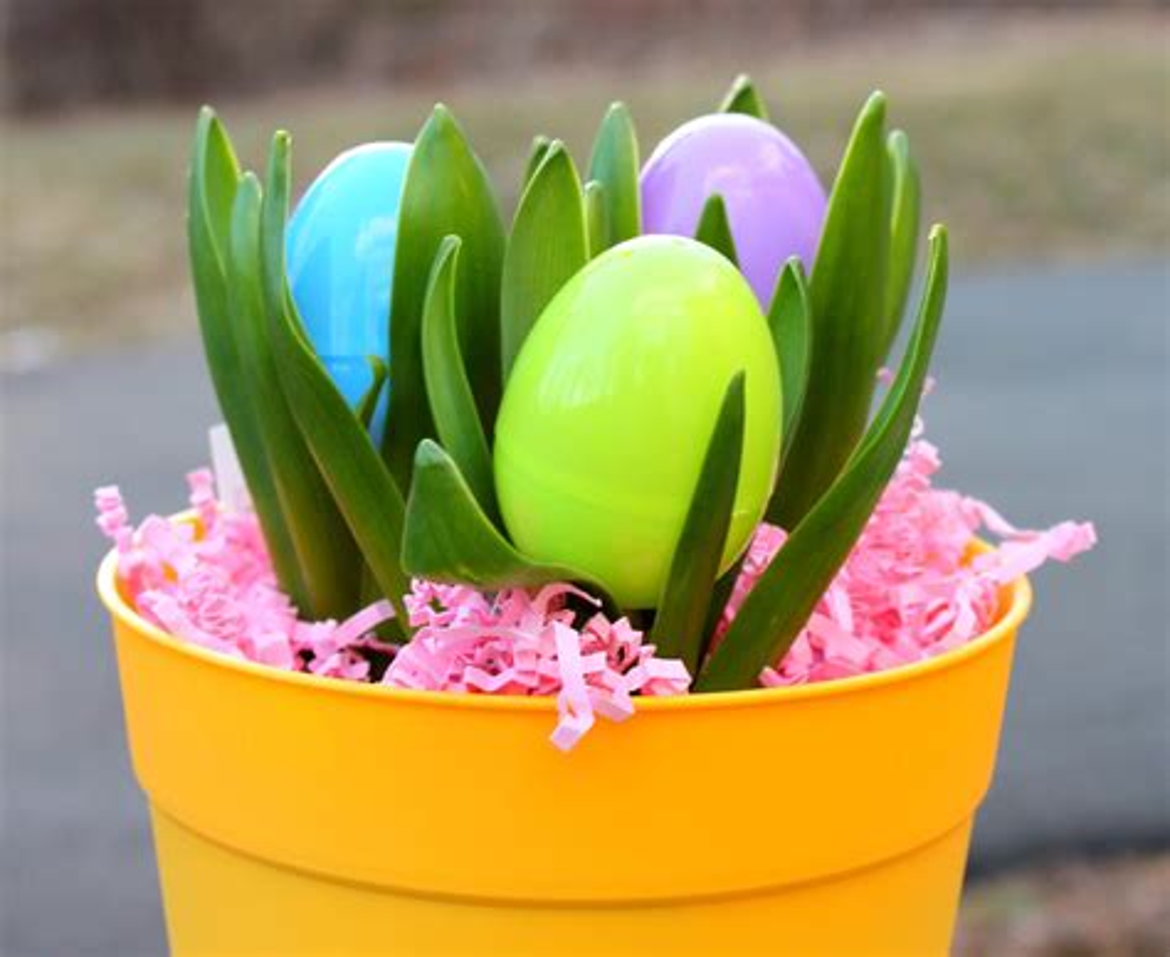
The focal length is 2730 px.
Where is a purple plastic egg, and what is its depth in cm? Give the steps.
Pixel: (744, 186)
Edge pixels: (657, 146), (818, 240)
Size in pixels = √((818 − 657)² + (240 − 146)²) = 186 px
True size ≈ 3.3 cm
Distance = focal length × true size / size in pixels = 2730 × 3.3 / 186 = 48.4 cm
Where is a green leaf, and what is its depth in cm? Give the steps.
Pixel: (329, 420)
Edge pixels: (275, 139), (398, 617)
Size in pixels = √((398 − 275)² + (617 − 139)²) = 494 px
True size ≈ 8.0 cm
Distance = focal length × true size / size in pixels = 2730 × 8.0 / 494 = 44.2 cm
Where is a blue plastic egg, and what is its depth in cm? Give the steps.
Pixel: (349, 262)
Edge pixels: (356, 146), (373, 437)
Size in pixels = √((373 − 356)² + (437 − 146)²) = 291 px
True size ≈ 5.1 cm
Distance = focal length × true size / size in pixels = 2730 × 5.1 / 291 = 47.8 cm
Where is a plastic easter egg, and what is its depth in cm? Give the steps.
Pixel: (633, 410)
Edge pixels: (573, 568), (697, 242)
Size in pixels = √((697 − 573)² + (568 − 242)²) = 349 px
True size ≈ 5.4 cm
Distance = focal length × true size / size in pixels = 2730 × 5.4 / 349 = 42.2 cm
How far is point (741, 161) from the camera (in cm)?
49.0
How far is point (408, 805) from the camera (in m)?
0.424
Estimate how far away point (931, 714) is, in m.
0.439
